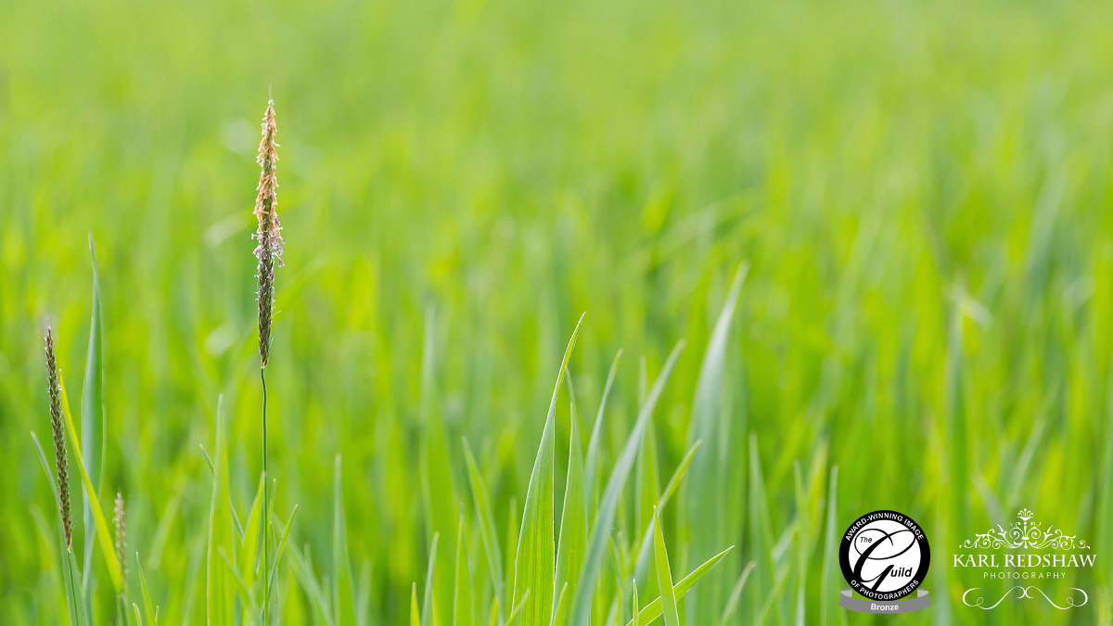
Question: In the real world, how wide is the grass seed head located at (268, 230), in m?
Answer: 0.006

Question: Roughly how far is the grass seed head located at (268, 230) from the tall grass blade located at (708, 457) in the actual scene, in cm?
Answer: 20.4

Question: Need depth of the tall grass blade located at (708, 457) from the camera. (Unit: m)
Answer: 0.376

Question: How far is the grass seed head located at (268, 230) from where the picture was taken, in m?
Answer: 0.243

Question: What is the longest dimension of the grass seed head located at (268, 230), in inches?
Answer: 2.7

